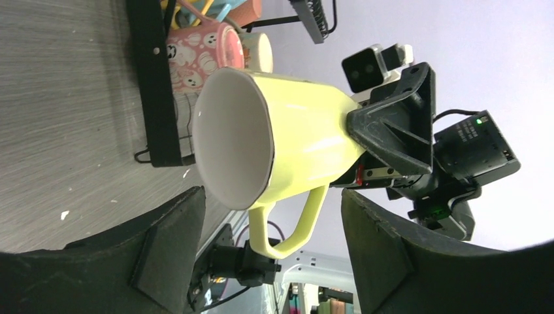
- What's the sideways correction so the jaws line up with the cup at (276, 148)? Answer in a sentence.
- My estimate is 0.2 cm to the right.
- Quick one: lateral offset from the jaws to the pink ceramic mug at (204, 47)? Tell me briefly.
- Something like 8.7 cm to the left.
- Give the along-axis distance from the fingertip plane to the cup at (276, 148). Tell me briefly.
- Roughly 1.0 cm ahead of the tips.
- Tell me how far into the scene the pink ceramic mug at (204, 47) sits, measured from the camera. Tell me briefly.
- Approximately 35.1 cm.
